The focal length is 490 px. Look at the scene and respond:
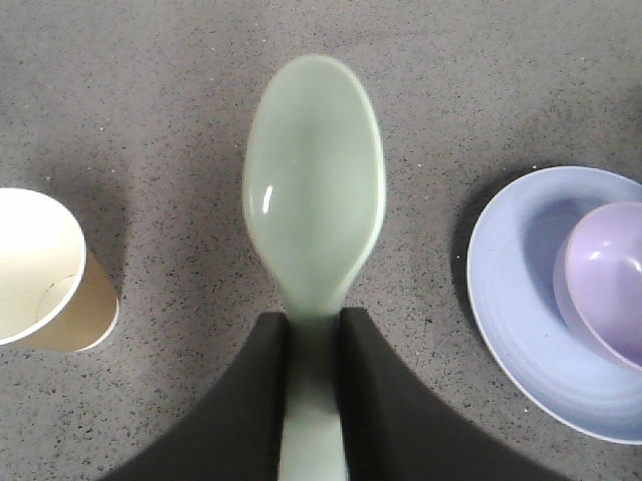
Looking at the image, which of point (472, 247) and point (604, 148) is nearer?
point (472, 247)

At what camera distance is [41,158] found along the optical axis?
1.414 feet

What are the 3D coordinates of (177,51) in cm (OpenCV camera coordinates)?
(-13.2, -16.5, 48.9)

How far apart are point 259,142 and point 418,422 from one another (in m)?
0.082

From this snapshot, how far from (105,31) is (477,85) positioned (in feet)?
1.228

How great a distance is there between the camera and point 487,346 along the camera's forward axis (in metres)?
0.375

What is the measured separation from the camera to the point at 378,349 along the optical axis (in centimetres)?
9.5

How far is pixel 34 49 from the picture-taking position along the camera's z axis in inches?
18.76

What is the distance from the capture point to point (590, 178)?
17.23 inches

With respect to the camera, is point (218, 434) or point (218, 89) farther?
point (218, 89)

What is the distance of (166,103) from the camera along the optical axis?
0.464 m

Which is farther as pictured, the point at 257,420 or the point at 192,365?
the point at 192,365

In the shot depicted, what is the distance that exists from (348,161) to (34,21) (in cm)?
49.5

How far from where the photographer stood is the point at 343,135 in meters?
0.126

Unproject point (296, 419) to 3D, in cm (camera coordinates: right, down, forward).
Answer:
(-0.3, 4.7, 11.6)

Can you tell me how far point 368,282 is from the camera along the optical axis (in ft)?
1.341

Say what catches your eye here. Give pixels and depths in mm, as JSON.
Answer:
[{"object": "plate", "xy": [501, 290], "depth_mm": 407}, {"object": "cup", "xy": [40, 272], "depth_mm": 359}, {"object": "spoon", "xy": [313, 190], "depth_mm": 126}]

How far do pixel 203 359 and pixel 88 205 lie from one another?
163 millimetres
